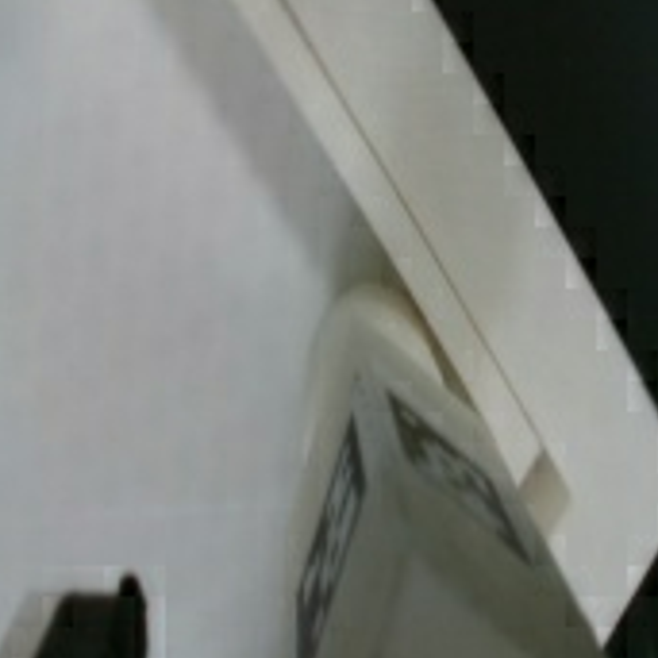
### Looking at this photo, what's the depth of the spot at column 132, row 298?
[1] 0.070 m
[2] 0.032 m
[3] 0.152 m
[3] 0.152 m

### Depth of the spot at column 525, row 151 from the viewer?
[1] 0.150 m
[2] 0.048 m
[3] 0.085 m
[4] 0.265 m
[1] 0.150 m

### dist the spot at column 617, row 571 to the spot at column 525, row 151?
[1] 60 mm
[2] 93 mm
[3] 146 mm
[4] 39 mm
[1] 60 mm

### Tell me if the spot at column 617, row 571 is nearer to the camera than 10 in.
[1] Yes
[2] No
[1] Yes

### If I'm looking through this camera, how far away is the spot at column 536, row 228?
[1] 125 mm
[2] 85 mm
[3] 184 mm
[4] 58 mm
[1] 125 mm

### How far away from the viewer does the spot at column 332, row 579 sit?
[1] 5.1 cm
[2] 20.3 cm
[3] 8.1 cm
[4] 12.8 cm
[3] 8.1 cm

